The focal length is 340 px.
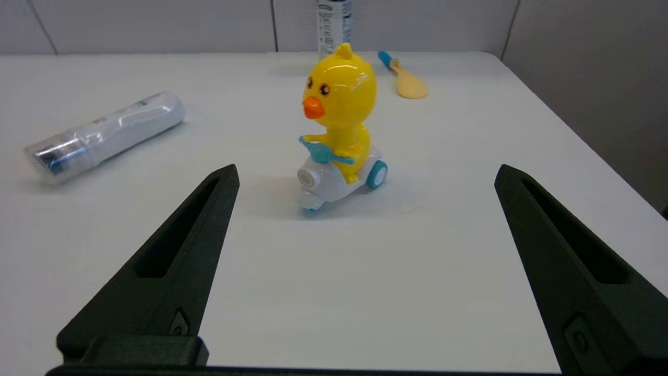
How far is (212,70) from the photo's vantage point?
1.779 ft

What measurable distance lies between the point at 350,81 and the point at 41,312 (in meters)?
0.25

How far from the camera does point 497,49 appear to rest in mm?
579

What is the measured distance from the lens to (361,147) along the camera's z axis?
0.855ft

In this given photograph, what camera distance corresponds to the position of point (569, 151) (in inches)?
13.41

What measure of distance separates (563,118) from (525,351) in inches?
23.28

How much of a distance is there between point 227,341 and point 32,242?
19.1 centimetres

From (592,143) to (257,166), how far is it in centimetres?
66.4

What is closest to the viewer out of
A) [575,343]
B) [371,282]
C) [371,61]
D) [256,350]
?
[575,343]

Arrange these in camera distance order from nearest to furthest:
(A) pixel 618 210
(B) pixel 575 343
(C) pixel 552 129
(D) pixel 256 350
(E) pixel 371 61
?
(B) pixel 575 343 → (D) pixel 256 350 → (A) pixel 618 210 → (C) pixel 552 129 → (E) pixel 371 61

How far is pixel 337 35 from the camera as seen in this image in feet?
1.55

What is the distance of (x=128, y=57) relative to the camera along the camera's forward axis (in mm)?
612

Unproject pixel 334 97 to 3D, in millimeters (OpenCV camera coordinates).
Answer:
(0, -61, 225)

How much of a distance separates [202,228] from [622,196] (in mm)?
341

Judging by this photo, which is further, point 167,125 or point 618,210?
point 167,125

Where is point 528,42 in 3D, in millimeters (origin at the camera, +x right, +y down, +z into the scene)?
(326, -246, 564)

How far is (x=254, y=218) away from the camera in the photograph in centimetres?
27.6

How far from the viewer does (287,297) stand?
0.22 meters

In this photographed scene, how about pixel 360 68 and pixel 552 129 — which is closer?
pixel 360 68

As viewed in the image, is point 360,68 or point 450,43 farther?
point 450,43

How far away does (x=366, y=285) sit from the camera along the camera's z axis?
0.22m

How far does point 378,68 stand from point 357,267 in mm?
388

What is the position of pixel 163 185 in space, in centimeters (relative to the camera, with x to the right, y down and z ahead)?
(-16.0, -0.2, 31.3)
